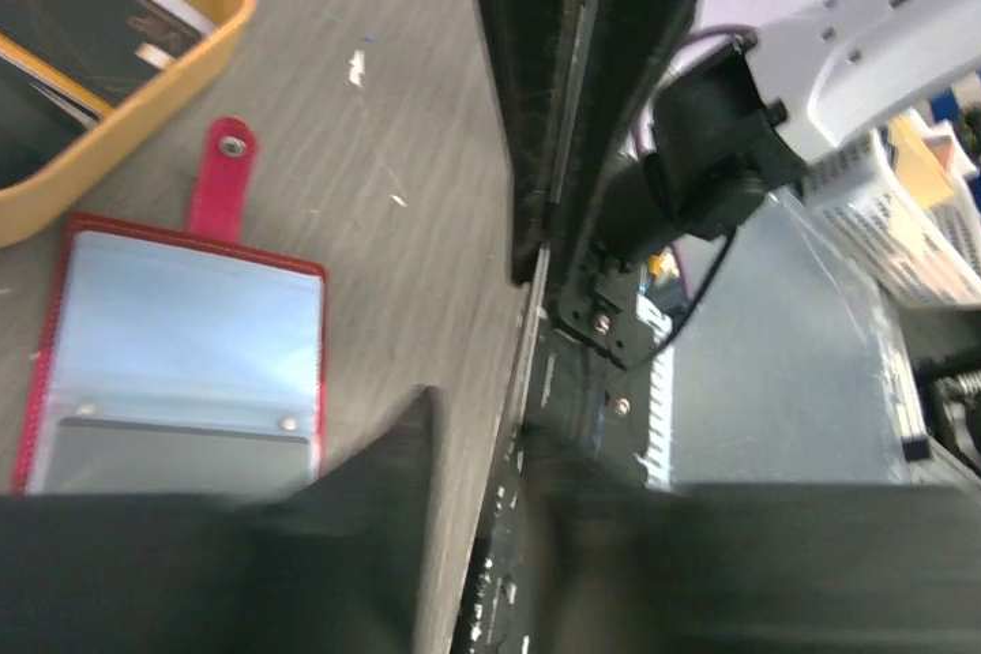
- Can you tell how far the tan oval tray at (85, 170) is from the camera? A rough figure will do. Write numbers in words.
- Eight inches.
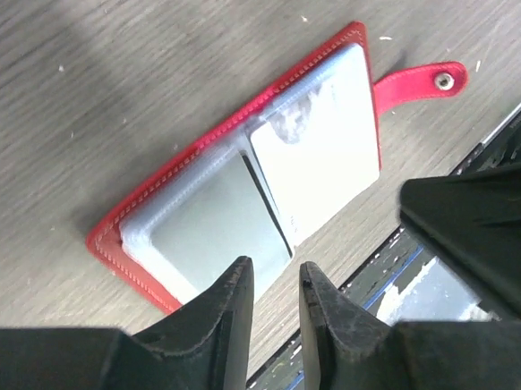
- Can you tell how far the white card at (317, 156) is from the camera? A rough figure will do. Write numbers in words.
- Eight inches.
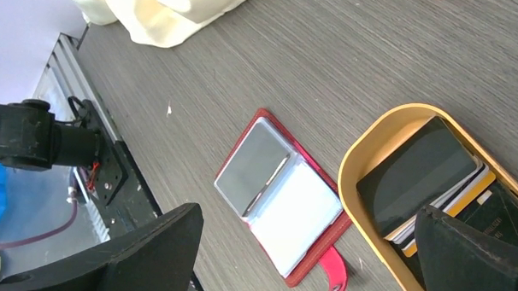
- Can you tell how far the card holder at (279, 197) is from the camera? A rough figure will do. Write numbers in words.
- Fourteen inches.
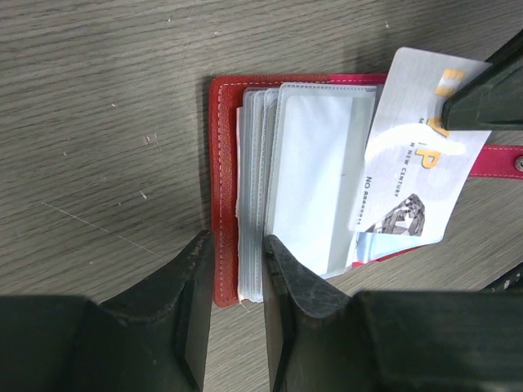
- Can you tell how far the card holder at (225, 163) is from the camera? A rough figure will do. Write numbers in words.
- Six inches.
